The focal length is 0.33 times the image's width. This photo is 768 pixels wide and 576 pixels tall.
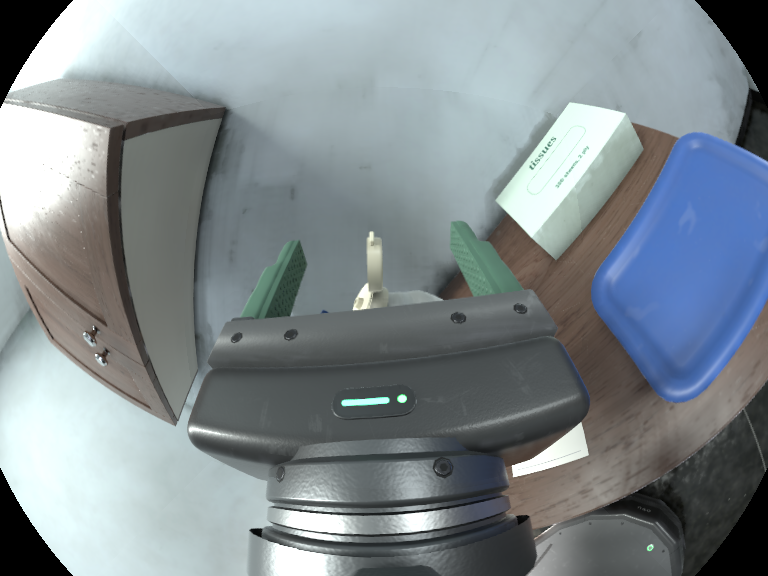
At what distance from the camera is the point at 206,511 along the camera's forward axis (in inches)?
23.03

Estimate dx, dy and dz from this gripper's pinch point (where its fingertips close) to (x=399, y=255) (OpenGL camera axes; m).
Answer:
(0.033, 0.028, -0.288)

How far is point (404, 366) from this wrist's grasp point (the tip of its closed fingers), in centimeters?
11.2

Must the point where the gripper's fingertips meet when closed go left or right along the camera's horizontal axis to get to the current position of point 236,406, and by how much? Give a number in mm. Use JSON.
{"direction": "left", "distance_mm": 33}

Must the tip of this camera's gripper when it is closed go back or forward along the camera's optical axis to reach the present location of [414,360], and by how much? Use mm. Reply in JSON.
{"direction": "back", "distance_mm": 99}

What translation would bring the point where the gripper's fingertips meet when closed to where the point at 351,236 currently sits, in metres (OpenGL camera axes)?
(-0.050, 0.058, -0.260)

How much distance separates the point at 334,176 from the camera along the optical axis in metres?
0.356

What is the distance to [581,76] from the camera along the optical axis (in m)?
0.229

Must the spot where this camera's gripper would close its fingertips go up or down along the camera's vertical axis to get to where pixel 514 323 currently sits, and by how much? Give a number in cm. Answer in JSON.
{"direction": "down", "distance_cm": 3.9}

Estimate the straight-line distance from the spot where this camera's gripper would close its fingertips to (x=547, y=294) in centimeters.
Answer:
23.2

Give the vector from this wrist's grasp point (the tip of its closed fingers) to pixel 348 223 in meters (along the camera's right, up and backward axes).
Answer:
(-0.053, 0.076, -0.245)

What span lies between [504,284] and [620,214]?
24.7 cm

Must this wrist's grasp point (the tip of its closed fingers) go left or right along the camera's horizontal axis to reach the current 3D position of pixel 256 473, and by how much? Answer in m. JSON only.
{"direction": "left", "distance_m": 0.036}

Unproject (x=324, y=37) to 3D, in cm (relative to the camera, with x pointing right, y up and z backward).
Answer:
(-8.1, 33.9, -22.0)

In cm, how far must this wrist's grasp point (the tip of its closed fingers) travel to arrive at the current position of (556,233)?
22.2

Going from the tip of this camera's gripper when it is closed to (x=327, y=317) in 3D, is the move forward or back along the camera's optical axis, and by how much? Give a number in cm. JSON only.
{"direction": "back", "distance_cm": 8.3}

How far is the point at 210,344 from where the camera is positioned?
59.3 cm

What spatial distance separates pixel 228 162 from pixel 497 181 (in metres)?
0.437

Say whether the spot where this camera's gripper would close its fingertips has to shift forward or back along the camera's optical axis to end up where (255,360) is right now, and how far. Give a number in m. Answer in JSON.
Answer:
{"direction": "back", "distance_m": 0.095}

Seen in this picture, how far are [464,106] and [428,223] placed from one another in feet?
0.658
